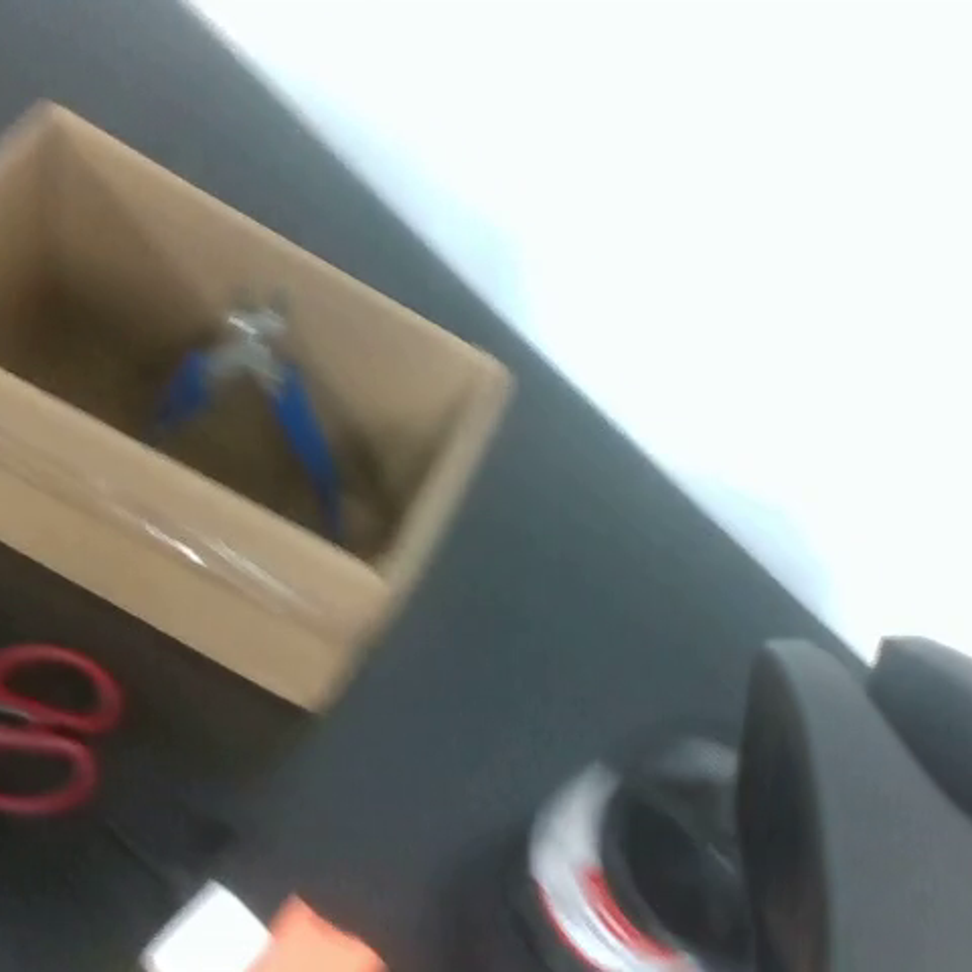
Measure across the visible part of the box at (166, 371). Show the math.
True size: about 15.7 cm
Endpoints: (52, 567), (253, 222)
Size in pixels = sqrt((253 - 52)^2 + (567 - 222)^2) = 399 px
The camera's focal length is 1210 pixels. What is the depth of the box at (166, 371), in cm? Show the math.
Depth = focal length * true size / size in pixels = 1210 * 15.7 / 399 = 47.6 cm
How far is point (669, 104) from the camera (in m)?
0.471
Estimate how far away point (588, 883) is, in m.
0.417
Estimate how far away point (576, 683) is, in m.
0.533
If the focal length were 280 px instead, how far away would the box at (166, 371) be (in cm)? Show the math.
Depth = focal length * true size / size in pixels = 280 * 15.7 / 399 = 11.0 cm
